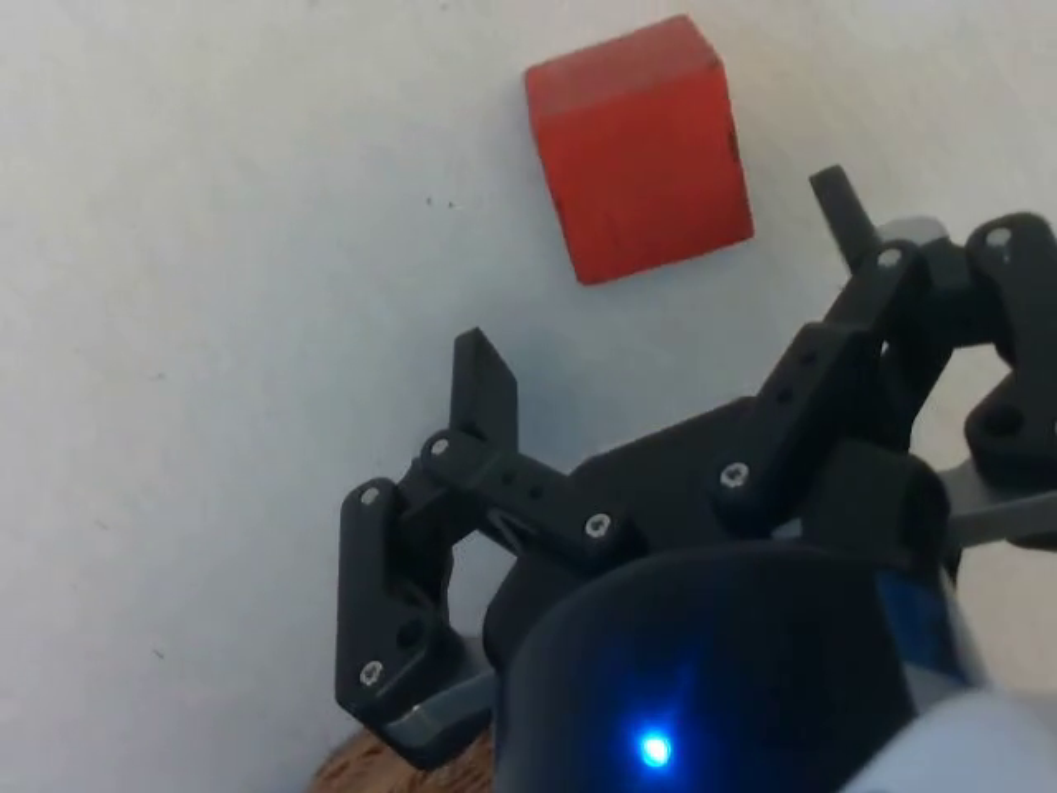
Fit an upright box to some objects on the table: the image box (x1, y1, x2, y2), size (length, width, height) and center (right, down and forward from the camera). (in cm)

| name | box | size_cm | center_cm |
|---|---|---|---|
| red cube | [525, 17, 753, 284] | [4.9, 4.7, 5.5] | [2.9, -6.9, 27.7] |

